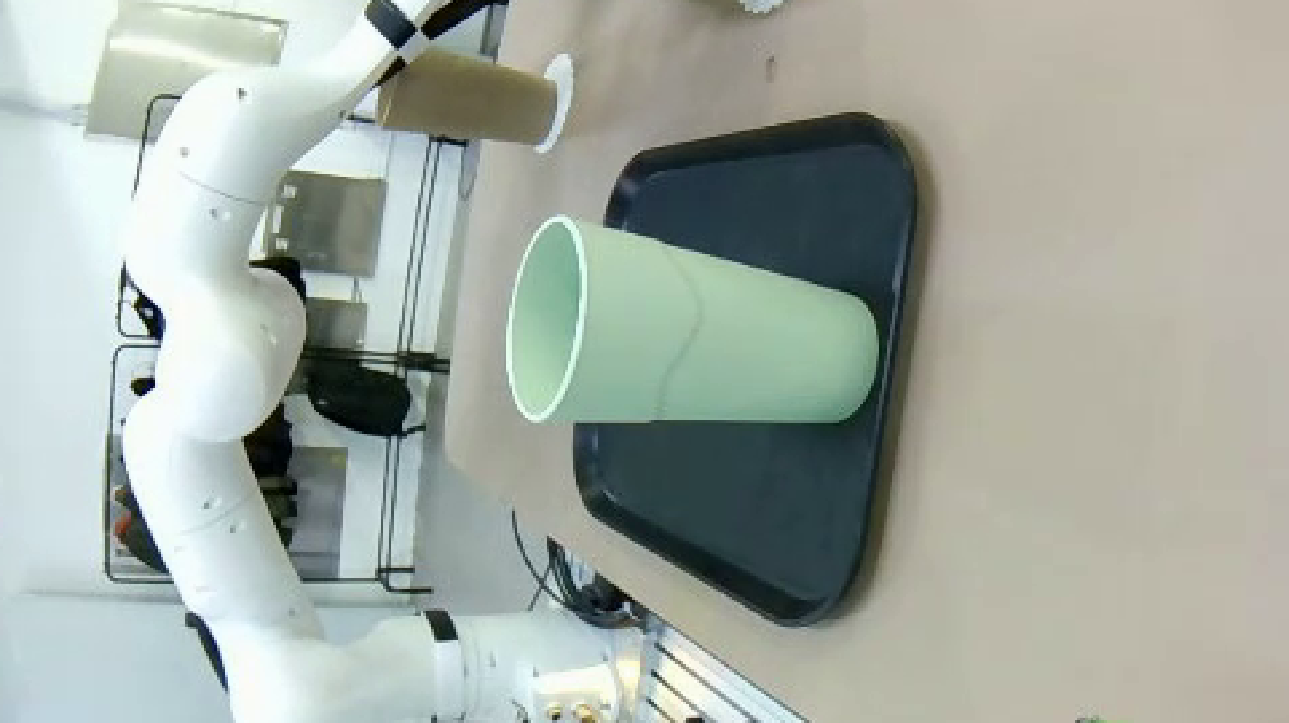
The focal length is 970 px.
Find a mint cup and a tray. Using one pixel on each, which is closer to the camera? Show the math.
Mint cup: at (633, 328), depth ≈ 37.7 cm
Tray: at (759, 507), depth ≈ 54.5 cm
Depths: 37.7 < 54.5
Closer to the camera: mint cup
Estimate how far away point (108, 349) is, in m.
3.424
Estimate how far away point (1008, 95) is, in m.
0.399
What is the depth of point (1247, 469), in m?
0.306
